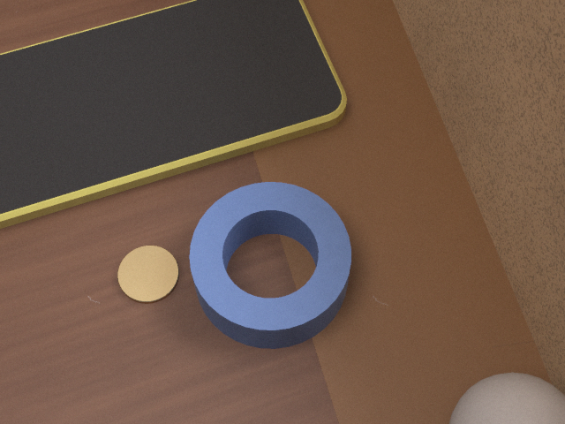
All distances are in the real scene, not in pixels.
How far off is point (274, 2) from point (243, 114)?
5.4cm

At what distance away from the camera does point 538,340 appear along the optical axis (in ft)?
0.983

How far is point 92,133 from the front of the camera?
33.1cm

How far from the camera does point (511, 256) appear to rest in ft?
1.000

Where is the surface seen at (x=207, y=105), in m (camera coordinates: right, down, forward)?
(-0.028, -0.040, 0.336)

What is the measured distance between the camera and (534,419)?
0.825ft

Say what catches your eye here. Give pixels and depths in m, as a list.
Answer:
- coin [148, 274]: 0.313 m

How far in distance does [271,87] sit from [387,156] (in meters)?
0.051

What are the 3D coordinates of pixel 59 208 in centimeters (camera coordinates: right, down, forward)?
(-8.1, -0.1, 32.4)

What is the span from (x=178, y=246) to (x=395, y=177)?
84mm

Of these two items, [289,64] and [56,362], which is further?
[289,64]

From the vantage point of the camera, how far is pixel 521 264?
298 millimetres

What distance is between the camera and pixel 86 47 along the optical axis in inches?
13.73

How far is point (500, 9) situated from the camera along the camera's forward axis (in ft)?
0.866

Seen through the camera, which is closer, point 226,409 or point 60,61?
point 226,409

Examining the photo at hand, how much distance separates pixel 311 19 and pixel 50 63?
10.3cm

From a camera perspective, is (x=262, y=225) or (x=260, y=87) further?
(x=260, y=87)

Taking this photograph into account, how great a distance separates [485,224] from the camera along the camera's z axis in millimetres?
323
